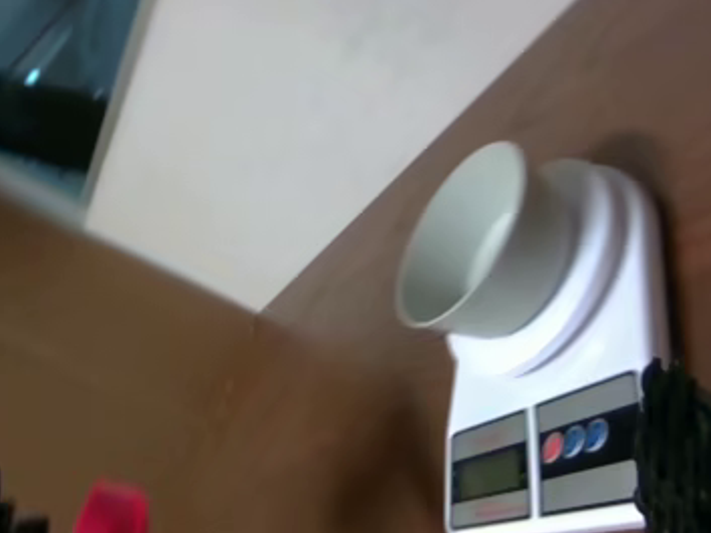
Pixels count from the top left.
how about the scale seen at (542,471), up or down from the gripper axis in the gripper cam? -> Go down to aim at the scale.
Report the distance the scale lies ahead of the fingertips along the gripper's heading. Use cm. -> Roughly 17.1 centimeters.
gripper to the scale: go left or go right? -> right
